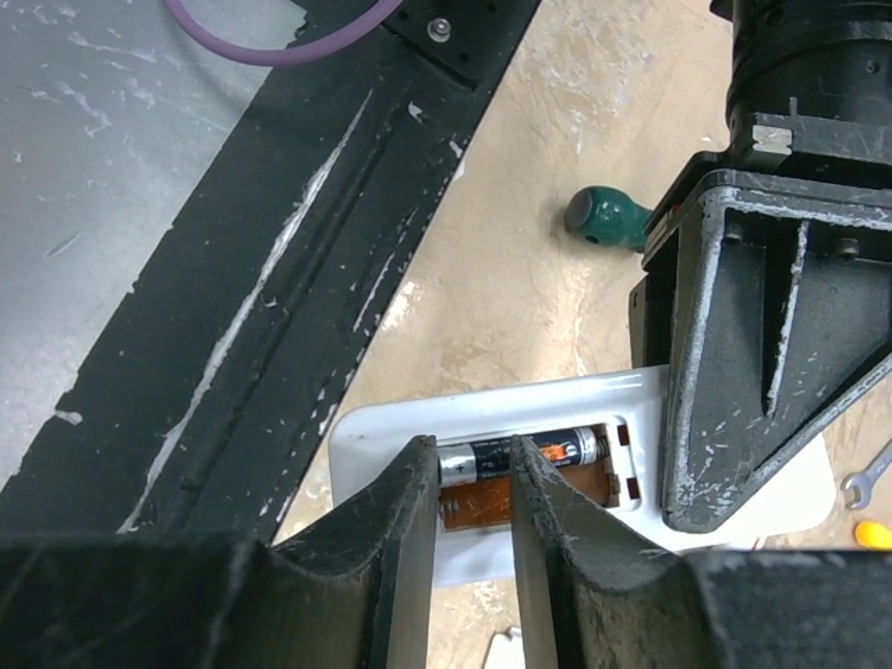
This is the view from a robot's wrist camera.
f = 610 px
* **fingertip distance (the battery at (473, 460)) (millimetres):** 3
